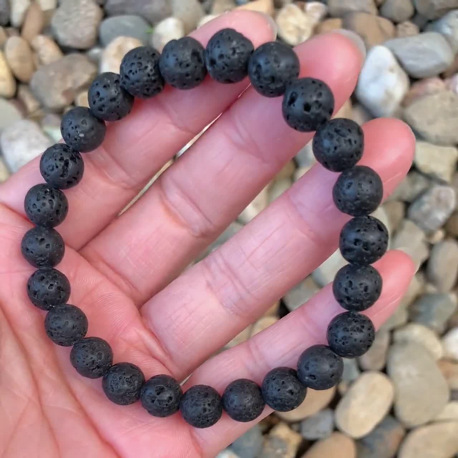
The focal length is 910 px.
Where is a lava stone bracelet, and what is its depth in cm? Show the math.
Location: (345, 196)
Edge pixels: (210, 40), (216, 419)
Span in the image = sqrt((216 - 210)**2 + (419 - 40)**2) = 379 px
Actual span ~ 6.0 cm
Depth = focal length * actual span / span in the image = 910 * 6.0 / 379 = 14.4 cm
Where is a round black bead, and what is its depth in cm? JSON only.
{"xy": [273, 68], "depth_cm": 13.9}
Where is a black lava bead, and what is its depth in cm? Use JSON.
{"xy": [228, 55], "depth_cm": 13.9}
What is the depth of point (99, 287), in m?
0.155
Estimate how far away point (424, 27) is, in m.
0.201
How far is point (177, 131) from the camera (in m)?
0.150
